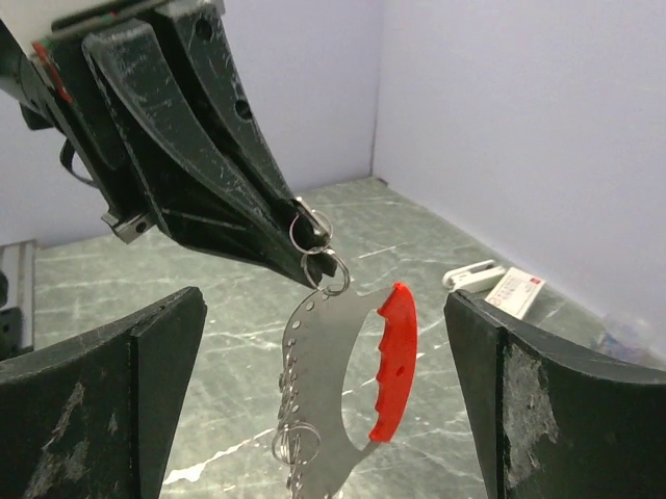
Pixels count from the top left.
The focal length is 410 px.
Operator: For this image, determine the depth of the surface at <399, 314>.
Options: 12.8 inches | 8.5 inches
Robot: 8.5 inches
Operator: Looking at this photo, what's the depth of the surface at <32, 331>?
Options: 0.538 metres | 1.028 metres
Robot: 0.538 metres
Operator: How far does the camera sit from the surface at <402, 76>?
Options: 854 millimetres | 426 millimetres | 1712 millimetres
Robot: 854 millimetres
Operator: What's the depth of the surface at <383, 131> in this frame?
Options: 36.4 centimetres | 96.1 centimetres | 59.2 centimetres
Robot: 96.1 centimetres
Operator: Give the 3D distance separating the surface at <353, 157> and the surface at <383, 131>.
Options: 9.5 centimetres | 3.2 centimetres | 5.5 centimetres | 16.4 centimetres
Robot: 9.5 centimetres
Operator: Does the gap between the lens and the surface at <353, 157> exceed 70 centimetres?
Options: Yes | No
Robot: Yes
